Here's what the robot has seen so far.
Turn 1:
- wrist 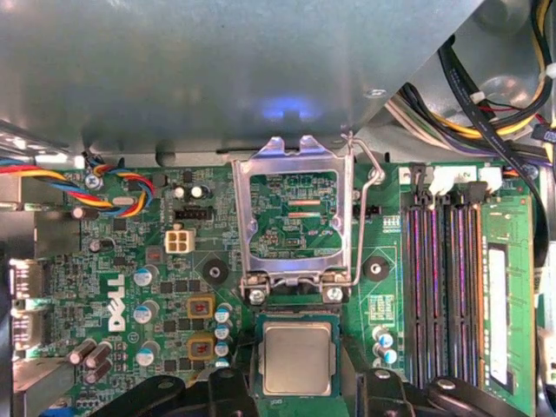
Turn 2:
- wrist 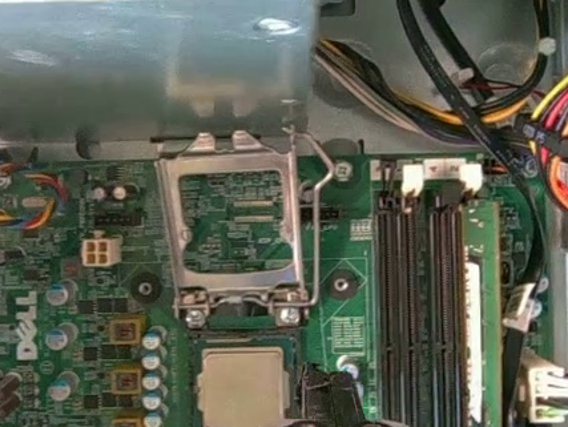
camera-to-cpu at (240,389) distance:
20 cm
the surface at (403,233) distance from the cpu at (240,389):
9 cm
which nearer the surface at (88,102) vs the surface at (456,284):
the surface at (88,102)
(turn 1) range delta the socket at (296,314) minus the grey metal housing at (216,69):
8 cm
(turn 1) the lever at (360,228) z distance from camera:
15 cm
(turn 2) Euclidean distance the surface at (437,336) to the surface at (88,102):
15 cm
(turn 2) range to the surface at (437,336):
20 cm
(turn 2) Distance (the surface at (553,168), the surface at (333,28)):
10 cm
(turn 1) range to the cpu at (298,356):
15 cm
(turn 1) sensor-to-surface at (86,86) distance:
9 cm
